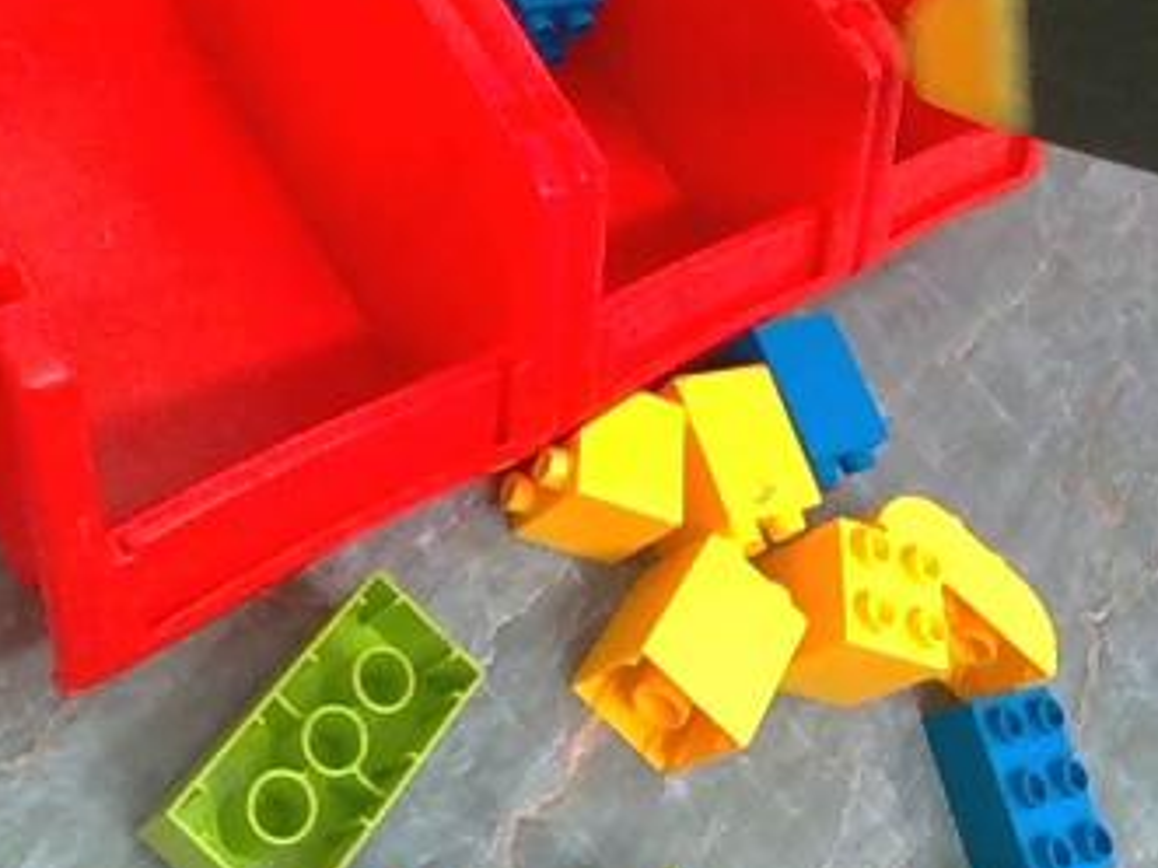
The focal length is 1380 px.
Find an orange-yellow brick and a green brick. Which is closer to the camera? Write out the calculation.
Orange-yellow brick: pixel (687, 670), depth ≈ 29.7 cm
Green brick: pixel (274, 817), depth ≈ 25.6 cm
Comparison: 25.6 < 29.7
Closer: green brick
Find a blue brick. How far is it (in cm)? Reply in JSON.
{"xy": [1012, 775], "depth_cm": 34.6}
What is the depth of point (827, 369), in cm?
36.8
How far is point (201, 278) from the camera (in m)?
0.317
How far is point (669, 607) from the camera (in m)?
0.303
